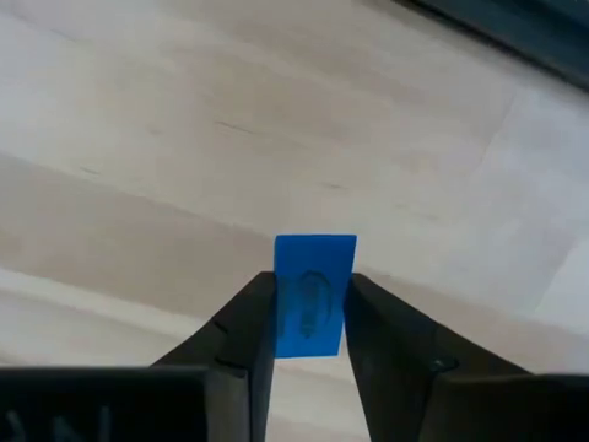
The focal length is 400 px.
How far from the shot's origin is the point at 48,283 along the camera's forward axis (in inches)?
6.21

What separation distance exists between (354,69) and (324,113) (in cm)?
1.9

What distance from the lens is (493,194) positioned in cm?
17.7

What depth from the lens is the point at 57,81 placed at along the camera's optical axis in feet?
0.44

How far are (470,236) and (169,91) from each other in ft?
0.46

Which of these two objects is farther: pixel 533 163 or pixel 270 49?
pixel 533 163

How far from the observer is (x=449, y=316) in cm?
19.7

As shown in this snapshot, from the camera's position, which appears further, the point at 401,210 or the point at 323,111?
the point at 401,210

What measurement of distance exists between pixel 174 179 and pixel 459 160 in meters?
0.12

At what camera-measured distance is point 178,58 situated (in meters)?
0.14

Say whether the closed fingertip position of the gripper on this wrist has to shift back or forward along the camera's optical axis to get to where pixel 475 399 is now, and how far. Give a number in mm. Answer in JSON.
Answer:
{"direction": "back", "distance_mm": 61}

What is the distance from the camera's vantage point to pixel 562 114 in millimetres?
168

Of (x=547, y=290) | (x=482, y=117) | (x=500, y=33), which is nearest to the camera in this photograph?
(x=500, y=33)

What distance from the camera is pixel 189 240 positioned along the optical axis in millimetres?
161

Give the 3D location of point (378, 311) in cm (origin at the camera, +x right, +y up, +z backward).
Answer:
(1.7, -1.8, -8.2)

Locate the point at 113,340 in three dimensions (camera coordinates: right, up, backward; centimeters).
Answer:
(-8.1, -5.3, -17.2)

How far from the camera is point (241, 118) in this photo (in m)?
0.15

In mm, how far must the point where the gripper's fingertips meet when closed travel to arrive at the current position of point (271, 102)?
75

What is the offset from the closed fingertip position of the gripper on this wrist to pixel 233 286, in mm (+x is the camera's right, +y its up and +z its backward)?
(-32, -9, -63)

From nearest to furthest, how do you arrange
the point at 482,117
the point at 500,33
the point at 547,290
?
the point at 500,33 → the point at 482,117 → the point at 547,290

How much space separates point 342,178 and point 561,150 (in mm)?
96

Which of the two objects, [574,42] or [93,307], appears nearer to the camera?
[574,42]

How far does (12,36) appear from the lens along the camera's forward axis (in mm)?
126

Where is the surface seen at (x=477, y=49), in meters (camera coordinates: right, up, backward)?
(0.069, 0.065, -0.153)

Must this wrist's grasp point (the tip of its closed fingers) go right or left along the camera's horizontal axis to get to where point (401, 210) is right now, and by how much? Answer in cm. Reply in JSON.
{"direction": "right", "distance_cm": 4.1}

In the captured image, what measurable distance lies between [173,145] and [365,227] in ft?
0.28

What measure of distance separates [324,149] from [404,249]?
0.195 ft
